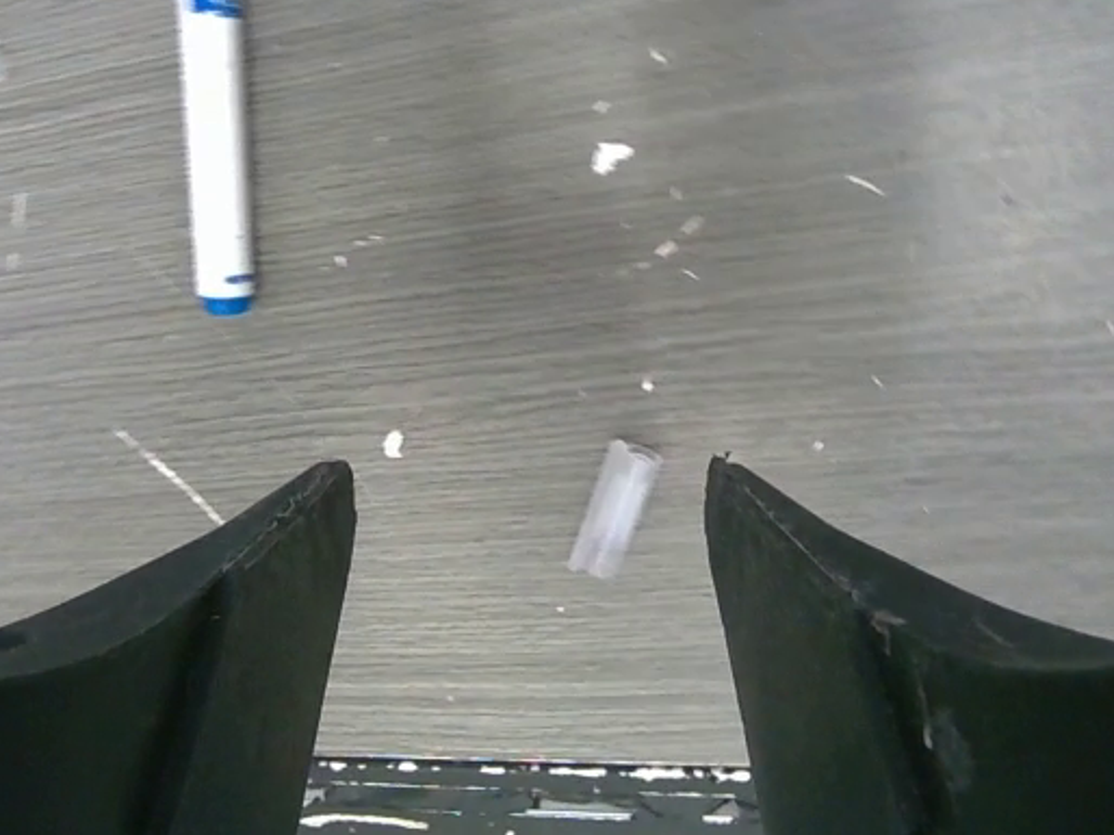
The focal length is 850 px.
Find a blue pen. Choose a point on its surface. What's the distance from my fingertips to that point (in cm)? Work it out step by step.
Where the fingertips would meet: at (522, 478), depth ≈ 14.9 cm
Blue pen: at (222, 96), depth ≈ 22.8 cm
Ahead = object depth - fingertip depth = 22.8 - 14.9 = 7.9 cm
Right of the fingertips ≈ -8.2 cm
Down from the fingertips ≈ -9.3 cm
Total distance = √(ahead² + right² + down²) = √(7.9² + (-8.2)² + (-9.3)²) = 14.7 cm
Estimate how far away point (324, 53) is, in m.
0.23
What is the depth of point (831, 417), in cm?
23.1
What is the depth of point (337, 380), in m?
0.26
